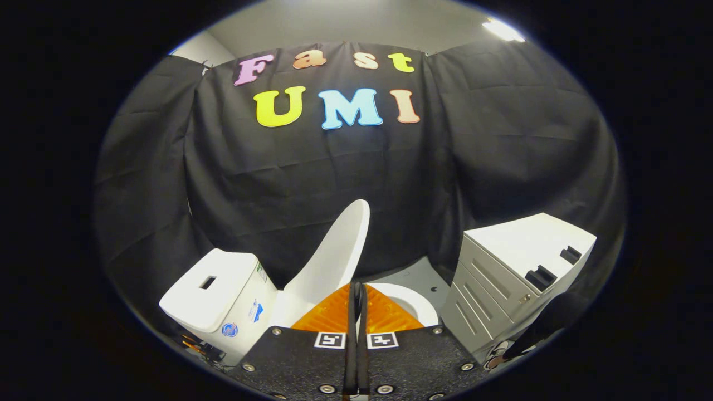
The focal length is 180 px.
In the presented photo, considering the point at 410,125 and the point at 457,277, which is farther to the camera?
the point at 410,125

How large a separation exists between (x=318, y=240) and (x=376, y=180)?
1.741 feet

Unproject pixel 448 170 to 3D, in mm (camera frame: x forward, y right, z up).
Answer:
(1083, 570, 284)

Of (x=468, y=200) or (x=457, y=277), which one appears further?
(x=468, y=200)

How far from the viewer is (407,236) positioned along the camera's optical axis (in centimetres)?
120.3

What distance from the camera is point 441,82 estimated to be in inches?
37.12

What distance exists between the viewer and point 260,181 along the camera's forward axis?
2.976ft

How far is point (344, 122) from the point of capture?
0.951 metres

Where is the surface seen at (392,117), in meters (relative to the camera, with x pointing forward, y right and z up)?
(0.997, 0.193, 0.647)

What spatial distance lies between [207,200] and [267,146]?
516mm

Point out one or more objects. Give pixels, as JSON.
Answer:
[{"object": "white drawer cabinet", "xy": [518, 272]}, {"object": "white toilet lid", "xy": [334, 255]}, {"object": "seat ring", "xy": [415, 303]}, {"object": "white tank", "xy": [215, 289]}]

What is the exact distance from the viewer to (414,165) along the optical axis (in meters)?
1.090

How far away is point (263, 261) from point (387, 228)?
0.828 meters

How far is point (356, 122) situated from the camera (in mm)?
963

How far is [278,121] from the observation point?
34.53 inches

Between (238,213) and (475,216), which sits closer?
(238,213)

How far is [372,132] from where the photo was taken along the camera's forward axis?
0.988 meters

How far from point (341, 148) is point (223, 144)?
2.413ft
